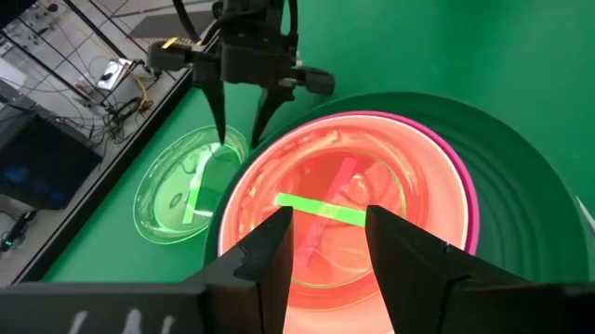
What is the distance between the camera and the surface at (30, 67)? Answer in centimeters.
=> 287.2 centimeters
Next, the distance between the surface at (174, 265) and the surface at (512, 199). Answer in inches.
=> 11.5 inches
